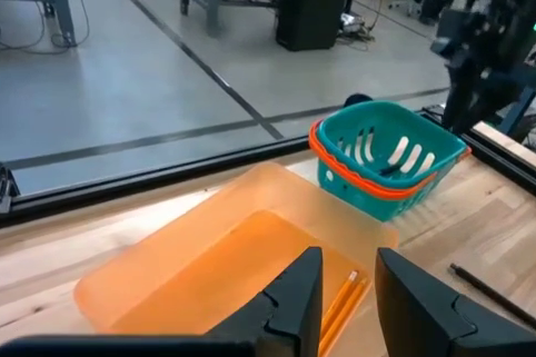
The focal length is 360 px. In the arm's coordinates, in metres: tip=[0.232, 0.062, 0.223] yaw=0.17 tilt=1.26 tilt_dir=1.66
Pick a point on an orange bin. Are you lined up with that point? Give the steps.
Orange bin: pixel (194, 271)
Going straight down, the gripper lands: below the picture
Offset right in the picture ≈ -0.090 m
Offset up in the picture ≈ 0.175 m
Picture right, in the arm's axes = (cos(yaw), sin(yaw)) = (cos(0.17), sin(0.17)) = (0.986, 0.169)
Picture up, in the arm's axes = (-sin(yaw), cos(yaw)) = (-0.169, 0.986)
Move = offset right · picture right + offset up · picture up = -0.090 · (0.986, 0.169) + 0.175 · (-0.169, 0.986) = (-0.118, 0.157) m
New position = tip + move = (0.232, 0.062) + (-0.118, 0.157) = (0.114, 0.219) m
Distance to move = √((-0.118)² + 0.157²) = 0.196 m
Lined up (within 0.02 m)? 0.196 ≥ 0.02, so no
